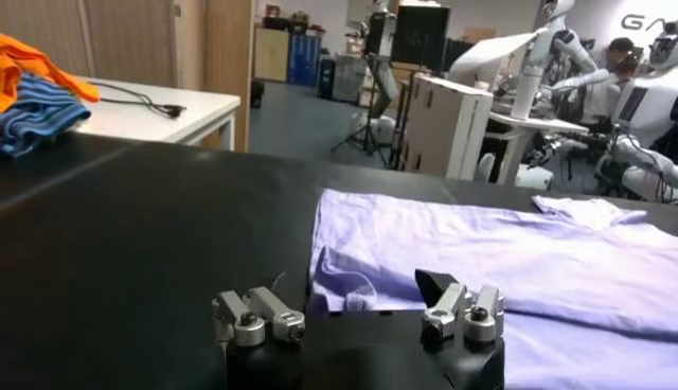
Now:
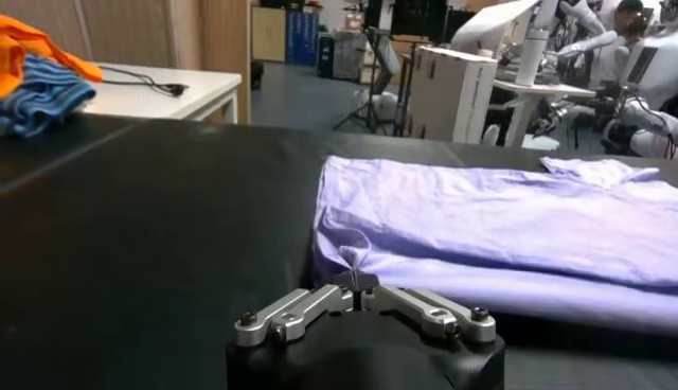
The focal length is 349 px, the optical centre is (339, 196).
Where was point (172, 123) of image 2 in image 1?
[165, 147]
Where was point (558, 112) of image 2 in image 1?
[552, 145]
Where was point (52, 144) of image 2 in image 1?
[40, 166]
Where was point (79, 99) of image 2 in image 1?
[73, 119]
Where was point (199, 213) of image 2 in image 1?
[184, 248]
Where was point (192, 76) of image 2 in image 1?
[190, 97]
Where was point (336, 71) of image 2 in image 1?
[336, 93]
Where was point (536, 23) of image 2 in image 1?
[531, 59]
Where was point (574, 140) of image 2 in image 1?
[568, 171]
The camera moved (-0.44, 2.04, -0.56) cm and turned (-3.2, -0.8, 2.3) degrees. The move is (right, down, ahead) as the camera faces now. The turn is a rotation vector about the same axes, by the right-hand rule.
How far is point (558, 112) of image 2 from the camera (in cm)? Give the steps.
In image 1: (552, 145)
Lens distortion: small
Corrected for the turn = (552, 145) rotated by (3.2, 0.8, -2.3) degrees = (558, 116)
Parallax in y = 116 - 112 = 4 px, too small to triangulate
Estimated depth: about 201.1 cm
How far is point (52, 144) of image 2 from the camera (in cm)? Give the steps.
In image 1: (40, 166)
Lens distortion: small
Corrected for the turn = (40, 166) rotated by (3.2, 0.8, -2.3) degrees = (45, 159)
Parallax in y = 159 - 144 = 15 px
Pixels from centre = 159 - 196 = -37 px
Depth = (focal length * move down - pixels from centre * move ahead) / parallax = (349 * 2.04 - (-37) * (-0.56)) / 15 = (711.96 - 20.72) / 15 = 691.24 / 15 = 46.1 cm
